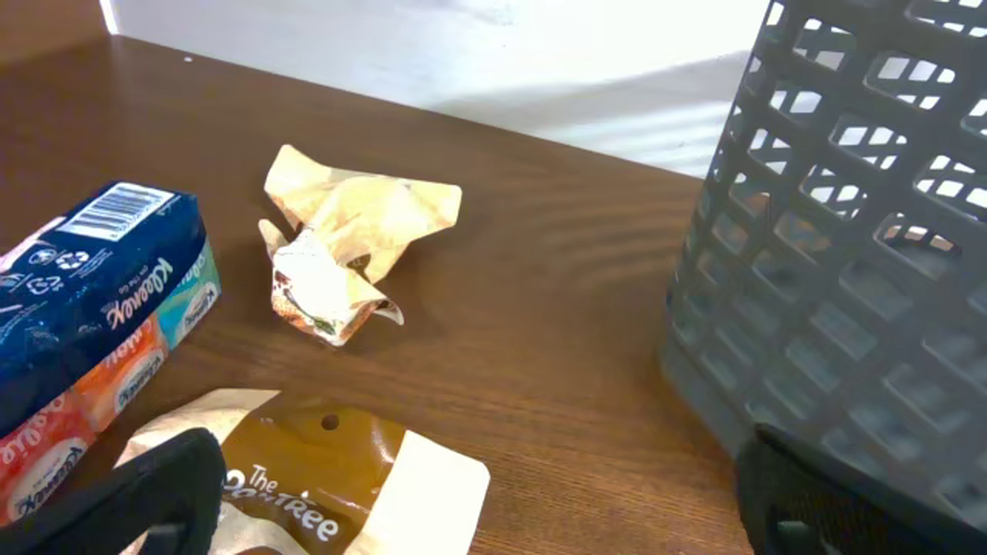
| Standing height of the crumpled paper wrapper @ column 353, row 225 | 7 cm |
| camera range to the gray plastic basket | 21 cm |
